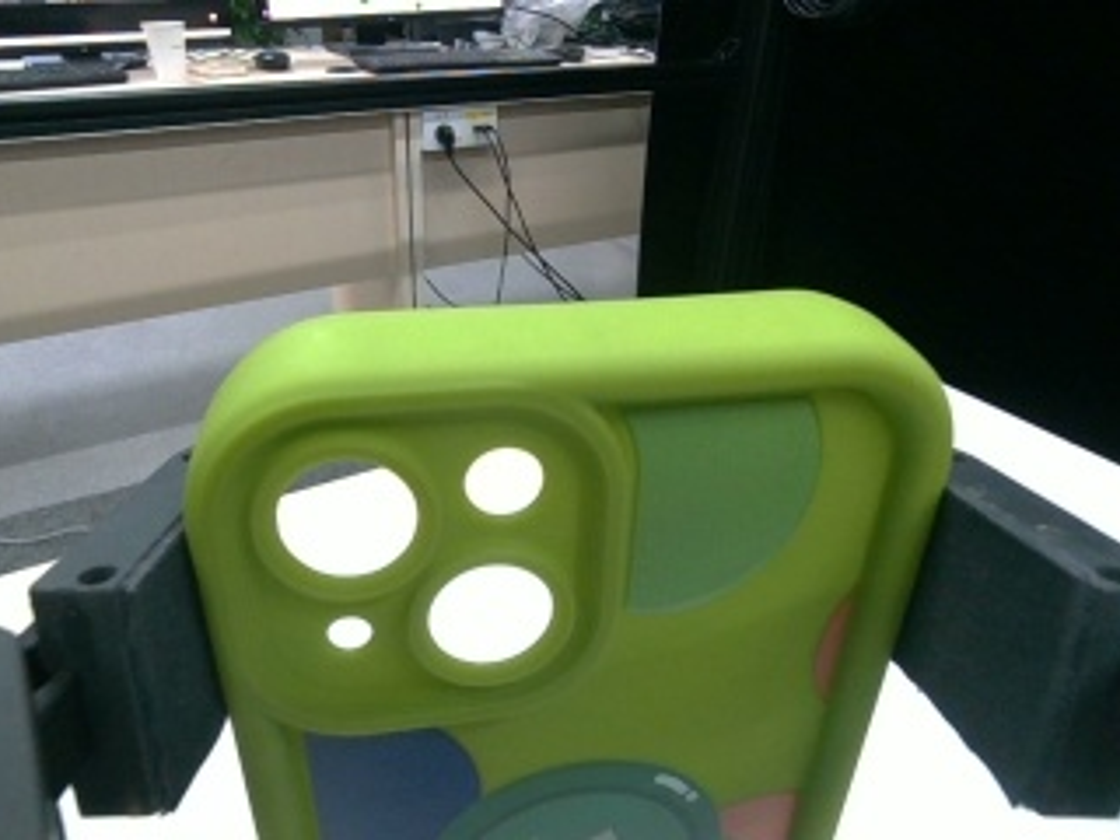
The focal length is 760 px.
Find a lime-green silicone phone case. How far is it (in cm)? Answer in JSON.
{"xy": [687, 551], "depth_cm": 7.9}
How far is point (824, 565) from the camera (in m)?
0.083
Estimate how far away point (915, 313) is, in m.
1.205
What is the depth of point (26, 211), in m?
1.328
